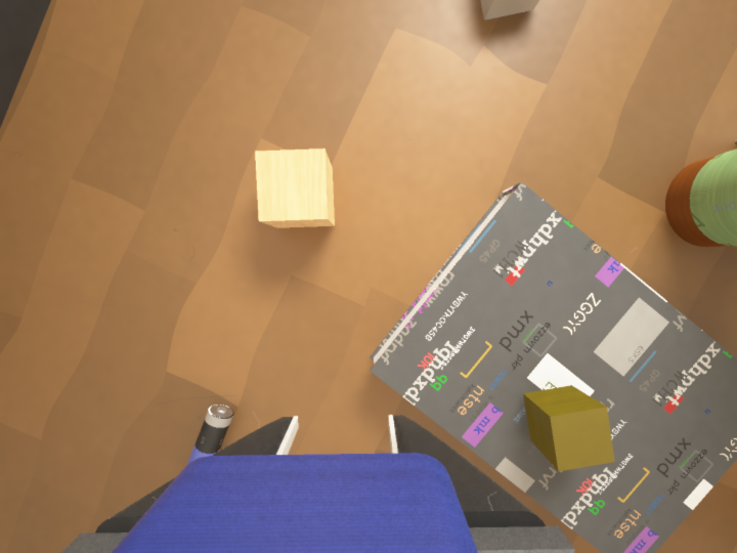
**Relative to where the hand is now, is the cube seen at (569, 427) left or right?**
right

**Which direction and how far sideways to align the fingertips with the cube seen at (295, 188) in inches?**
left by 1.0 in

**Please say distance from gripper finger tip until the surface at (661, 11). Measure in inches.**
roughly 10.9 in

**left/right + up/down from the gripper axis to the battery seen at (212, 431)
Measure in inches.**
left by 3.1 in; down by 1.5 in

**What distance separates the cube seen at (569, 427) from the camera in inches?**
roughly 5.9 in

